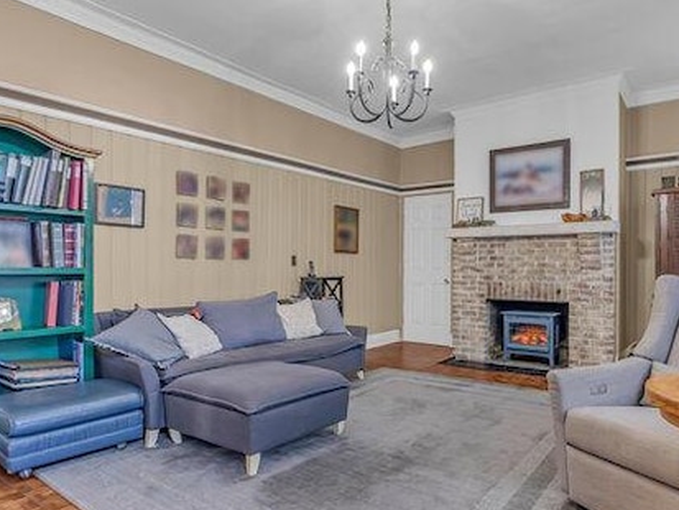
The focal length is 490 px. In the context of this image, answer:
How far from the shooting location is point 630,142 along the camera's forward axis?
5.50m

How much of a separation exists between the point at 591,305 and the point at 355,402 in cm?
282

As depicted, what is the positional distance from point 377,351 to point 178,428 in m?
3.76

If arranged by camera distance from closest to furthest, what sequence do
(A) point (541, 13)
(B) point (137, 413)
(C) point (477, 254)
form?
(B) point (137, 413), (A) point (541, 13), (C) point (477, 254)

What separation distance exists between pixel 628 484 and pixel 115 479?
2.47 metres

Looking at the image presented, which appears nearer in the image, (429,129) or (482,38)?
(482,38)

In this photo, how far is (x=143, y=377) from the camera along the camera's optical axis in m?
3.07

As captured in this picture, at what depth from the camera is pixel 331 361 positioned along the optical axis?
4387 mm

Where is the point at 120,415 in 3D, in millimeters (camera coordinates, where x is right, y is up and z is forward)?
(-1316, -975, 2994)

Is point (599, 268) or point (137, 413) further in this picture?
point (599, 268)

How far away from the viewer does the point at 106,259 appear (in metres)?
3.98

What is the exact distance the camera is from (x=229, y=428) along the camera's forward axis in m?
2.70

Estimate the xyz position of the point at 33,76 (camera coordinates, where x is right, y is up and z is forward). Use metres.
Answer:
(-2.15, 1.25, 3.61)

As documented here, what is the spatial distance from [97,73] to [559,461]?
4173 millimetres

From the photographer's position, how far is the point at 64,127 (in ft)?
12.4

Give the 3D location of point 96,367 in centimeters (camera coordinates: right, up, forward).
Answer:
(-168, -79, 346)

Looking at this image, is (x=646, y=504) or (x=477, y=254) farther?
(x=477, y=254)

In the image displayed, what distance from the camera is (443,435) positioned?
319 centimetres

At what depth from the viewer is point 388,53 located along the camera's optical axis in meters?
3.32

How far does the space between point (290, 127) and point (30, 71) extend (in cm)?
262

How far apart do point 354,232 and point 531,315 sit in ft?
8.11

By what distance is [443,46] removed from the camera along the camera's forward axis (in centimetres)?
447

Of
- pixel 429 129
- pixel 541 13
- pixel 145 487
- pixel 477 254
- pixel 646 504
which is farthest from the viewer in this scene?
pixel 429 129
